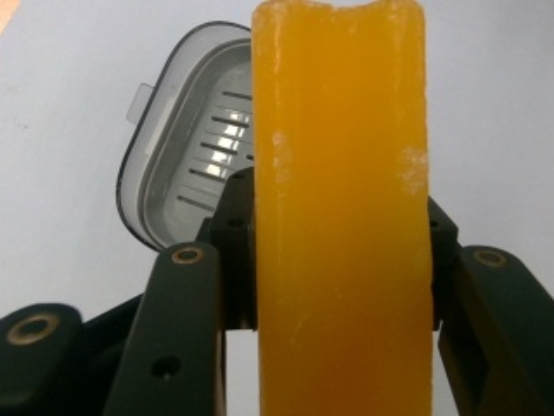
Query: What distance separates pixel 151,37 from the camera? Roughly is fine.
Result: Around 26 centimetres.
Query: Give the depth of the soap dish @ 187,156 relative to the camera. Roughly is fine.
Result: The depth is 21 centimetres.
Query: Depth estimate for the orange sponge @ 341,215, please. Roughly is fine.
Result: It's roughly 7 centimetres from the lens.
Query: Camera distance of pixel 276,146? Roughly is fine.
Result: Roughly 7 centimetres from the viewpoint.
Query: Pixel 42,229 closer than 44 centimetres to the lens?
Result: Yes.
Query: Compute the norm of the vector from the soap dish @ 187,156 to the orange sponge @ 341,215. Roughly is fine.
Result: About 15 centimetres, straight-line.
